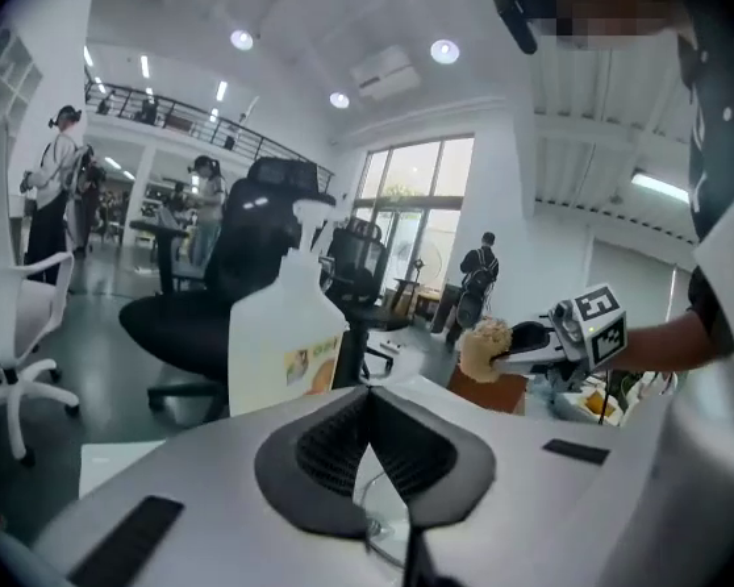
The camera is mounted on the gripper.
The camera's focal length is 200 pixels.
<question>Distance of the surface at column 384, row 166 from camera < 30 feet?</question>
<answer>yes</answer>
<question>Please tell me whether the surface at column 346, row 149 or the surface at column 518, row 141 is farther from the camera.</question>
<answer>surface at column 346, row 149</answer>
<question>I'm trying to tell which is farther from the camera, the surface at column 367, row 121 or the surface at column 522, row 134.</question>
<answer>surface at column 367, row 121</answer>
<question>What is the distance between the camera and the surface at column 480, row 184 in feet? No need to be exact. Number only.</question>
<answer>11</answer>
<question>does the surface at column 261, row 381 exceed 0.77 feet in distance from the camera</question>
<answer>no</answer>
<question>How long would a straight line from the surface at column 480, row 184 to the surface at column 261, row 381 be in feet? No need to be exact. Number only.</question>
<answer>14</answer>
